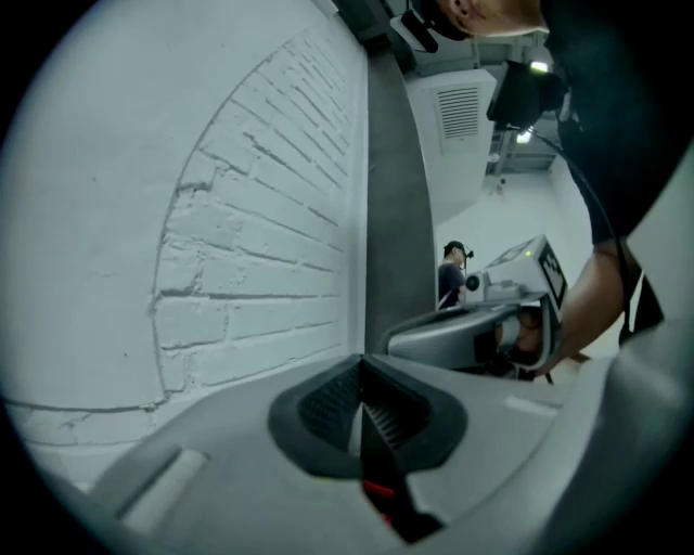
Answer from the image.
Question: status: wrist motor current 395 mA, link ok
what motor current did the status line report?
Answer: 395 mA

Question: Do you think the brick wall at (x=261, y=259) or the surface at (x=347, y=233) is closer to the camera? Format: JSON
Answer: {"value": "brick wall at (x=261, y=259)"}

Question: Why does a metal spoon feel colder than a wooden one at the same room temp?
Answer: Metal conducts heat away from your hand faster than wood does.

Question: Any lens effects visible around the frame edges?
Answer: Yes, fisheye distortion and dark corners

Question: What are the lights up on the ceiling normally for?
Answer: They light up the room so people can see and work.

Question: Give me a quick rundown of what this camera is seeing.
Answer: A fisheye view over a grey gripper with dark ridged jaws, next to a white wall with a brick-patterned section. On the right, a person in a dark top leans in close with an arm by a second grey device. Another person wearing headgear stands in the background.

